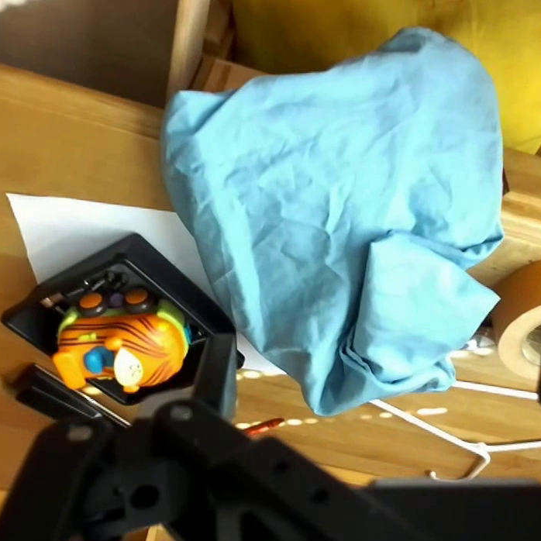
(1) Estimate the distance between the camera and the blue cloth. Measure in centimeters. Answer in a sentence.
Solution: The z-distance from the camera to the blue cloth is 41.0 cm.
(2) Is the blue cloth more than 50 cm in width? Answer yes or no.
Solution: No
